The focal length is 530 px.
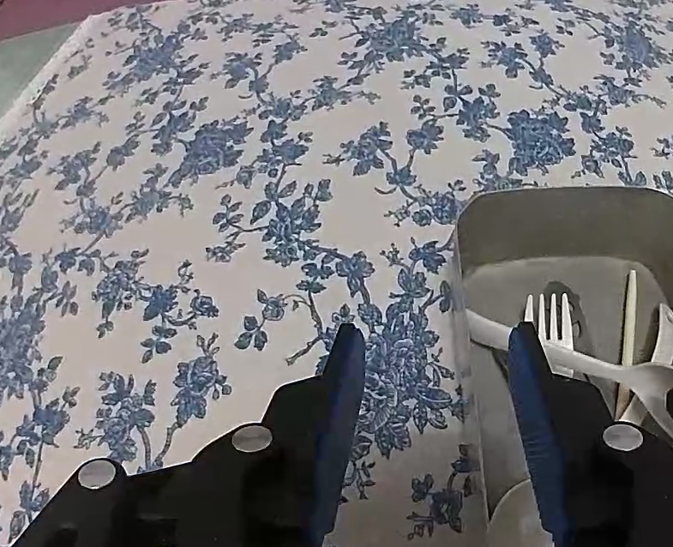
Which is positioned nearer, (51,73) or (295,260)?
(295,260)

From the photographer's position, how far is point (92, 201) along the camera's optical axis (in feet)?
1.135

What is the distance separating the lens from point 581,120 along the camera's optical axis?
33.9 centimetres

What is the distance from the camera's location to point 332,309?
10.74 inches

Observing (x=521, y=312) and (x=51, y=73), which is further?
(x=51, y=73)

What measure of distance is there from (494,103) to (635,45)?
187 mm

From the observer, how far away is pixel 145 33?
49.7cm

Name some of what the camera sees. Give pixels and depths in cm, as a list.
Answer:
- grey tray [574,207]: 24.1 cm

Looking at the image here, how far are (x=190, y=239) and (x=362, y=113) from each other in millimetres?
153

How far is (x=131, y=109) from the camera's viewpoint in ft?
1.351

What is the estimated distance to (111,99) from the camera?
0.426 m

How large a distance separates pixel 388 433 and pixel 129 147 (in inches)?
11.31

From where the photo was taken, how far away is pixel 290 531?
7.6 cm

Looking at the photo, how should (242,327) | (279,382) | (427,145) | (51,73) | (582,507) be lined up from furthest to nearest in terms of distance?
1. (51,73)
2. (427,145)
3. (242,327)
4. (279,382)
5. (582,507)

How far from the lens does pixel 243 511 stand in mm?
75

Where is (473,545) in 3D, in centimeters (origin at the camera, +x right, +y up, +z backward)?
(5.1, -11.5, -19.4)

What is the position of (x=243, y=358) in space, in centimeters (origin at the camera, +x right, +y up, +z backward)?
(-4.8, -4.3, -26.1)

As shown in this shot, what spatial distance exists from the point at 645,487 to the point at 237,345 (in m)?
0.223
